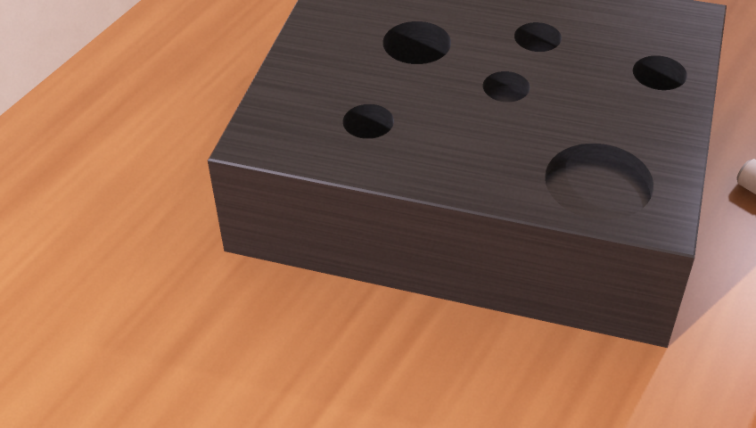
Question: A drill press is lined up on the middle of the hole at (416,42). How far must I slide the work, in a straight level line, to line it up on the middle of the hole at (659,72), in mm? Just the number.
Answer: 71

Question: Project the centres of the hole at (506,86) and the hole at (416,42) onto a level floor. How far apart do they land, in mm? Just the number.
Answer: 32

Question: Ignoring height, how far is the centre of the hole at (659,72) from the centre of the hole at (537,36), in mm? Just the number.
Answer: 37

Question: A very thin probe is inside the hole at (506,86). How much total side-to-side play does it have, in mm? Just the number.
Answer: 13

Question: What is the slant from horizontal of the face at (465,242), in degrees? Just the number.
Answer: 90

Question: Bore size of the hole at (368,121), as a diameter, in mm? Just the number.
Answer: 14

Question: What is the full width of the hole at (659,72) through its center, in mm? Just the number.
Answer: 15

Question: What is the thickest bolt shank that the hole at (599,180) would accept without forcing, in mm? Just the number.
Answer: 28

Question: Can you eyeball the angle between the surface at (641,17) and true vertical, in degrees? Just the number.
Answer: 90

